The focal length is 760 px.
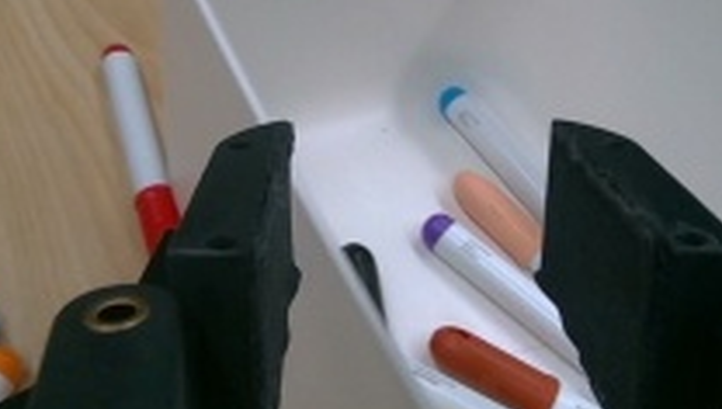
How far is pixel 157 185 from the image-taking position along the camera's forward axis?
0.297 m

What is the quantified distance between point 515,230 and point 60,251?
180 millimetres

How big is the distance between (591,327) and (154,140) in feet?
0.838

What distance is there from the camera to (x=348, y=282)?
13.2cm

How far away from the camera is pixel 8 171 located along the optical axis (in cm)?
30.8

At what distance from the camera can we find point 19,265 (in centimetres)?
28.5

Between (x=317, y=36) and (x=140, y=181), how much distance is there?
0.303 feet

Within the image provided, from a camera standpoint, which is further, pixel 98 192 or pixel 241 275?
pixel 98 192

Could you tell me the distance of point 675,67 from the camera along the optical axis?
0.276m

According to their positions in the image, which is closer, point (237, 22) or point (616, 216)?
point (616, 216)

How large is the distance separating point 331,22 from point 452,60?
7.3 centimetres

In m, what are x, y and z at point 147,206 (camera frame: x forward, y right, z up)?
(0.291, -0.082, 0.000)

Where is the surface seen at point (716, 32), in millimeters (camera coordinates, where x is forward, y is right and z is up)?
(257, 123, 60)

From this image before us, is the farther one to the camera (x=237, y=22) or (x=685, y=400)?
(x=237, y=22)

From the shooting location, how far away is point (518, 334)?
298 mm

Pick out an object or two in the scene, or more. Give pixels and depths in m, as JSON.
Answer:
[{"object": "stored markers", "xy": [498, 285], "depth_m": 0.299}]

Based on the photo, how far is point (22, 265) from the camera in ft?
0.937

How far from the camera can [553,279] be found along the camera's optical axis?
0.326 ft
